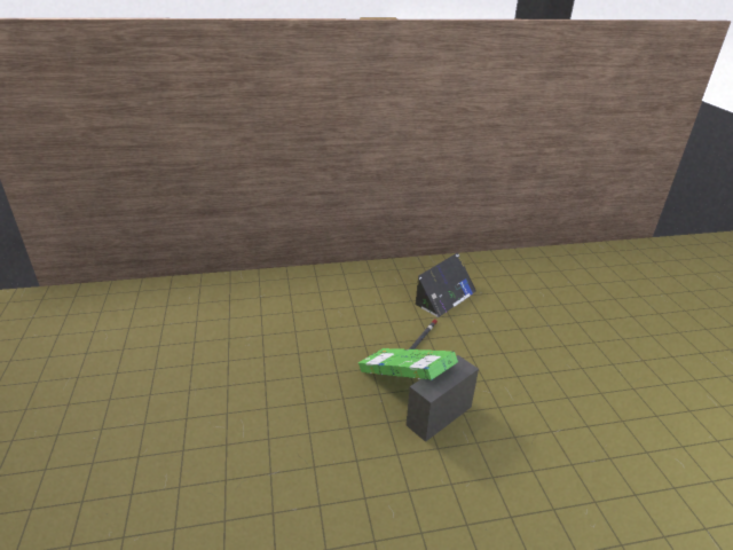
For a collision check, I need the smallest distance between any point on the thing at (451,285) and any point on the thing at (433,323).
around 1.6 centimeters

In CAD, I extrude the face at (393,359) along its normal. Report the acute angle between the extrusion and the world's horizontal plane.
around 58 deg

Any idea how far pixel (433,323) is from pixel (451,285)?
around 9.9 centimeters

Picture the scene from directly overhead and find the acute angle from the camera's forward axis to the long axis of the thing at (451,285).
around 43 deg

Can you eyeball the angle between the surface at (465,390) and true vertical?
around 0 deg

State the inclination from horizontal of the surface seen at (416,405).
around 90 deg

